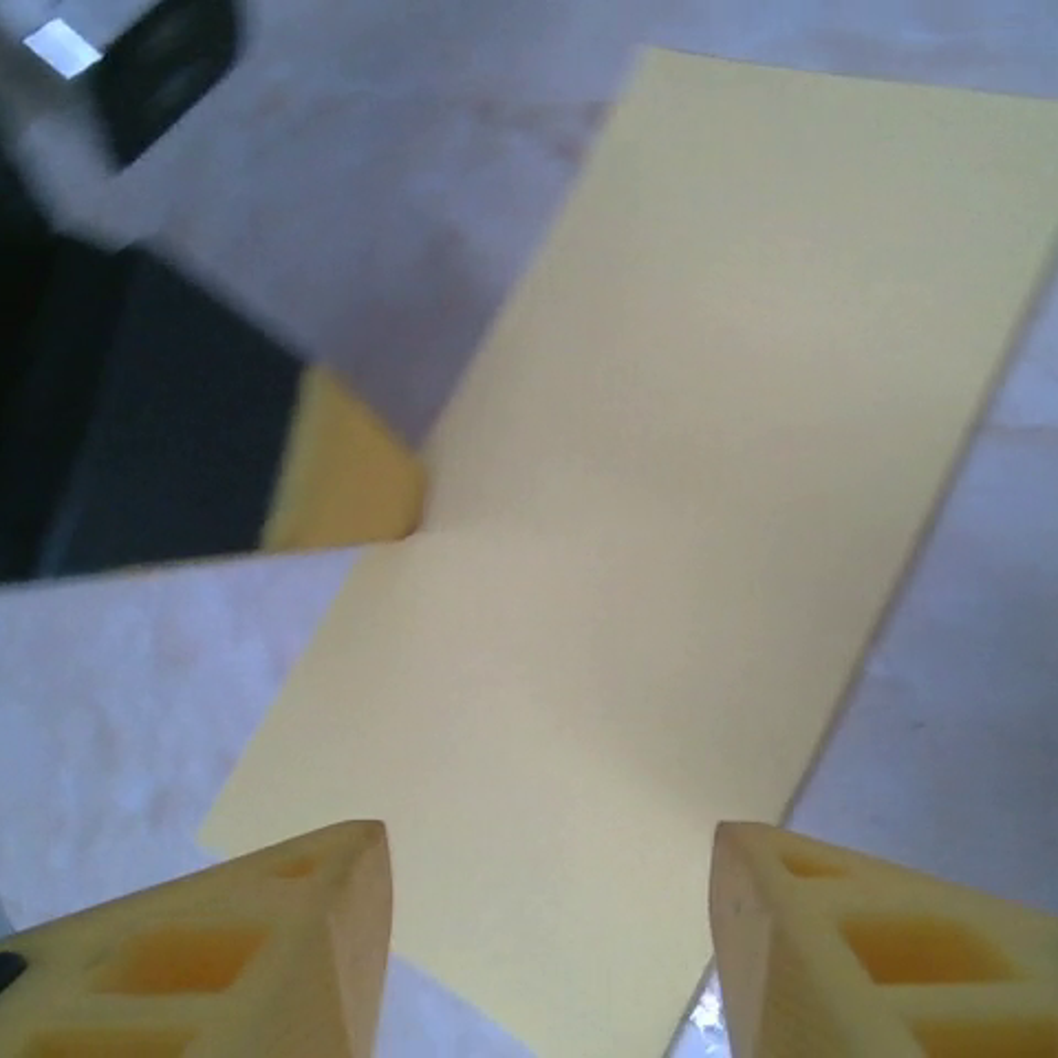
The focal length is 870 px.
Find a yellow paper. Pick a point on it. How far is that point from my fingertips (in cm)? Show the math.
Where the fingertips would meet: at (552, 866), depth ≈ 9.3 cm
Yellow paper: at (706, 428), depth ≈ 17.9 cm
Ahead = object depth − fingertip depth = 17.9 − 9.3 = 8.6 cm
Right of the fingertips ≈ 3.2 cm
Down from the fingertips ≈ -5.8 cm
Total distance = √(ahead² + right² + down²) = √(8.6² + 3.2² + (-5.8)²) = 10.9 cm
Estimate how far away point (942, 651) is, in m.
0.147
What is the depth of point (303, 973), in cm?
6.3
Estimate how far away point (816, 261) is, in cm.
17.4
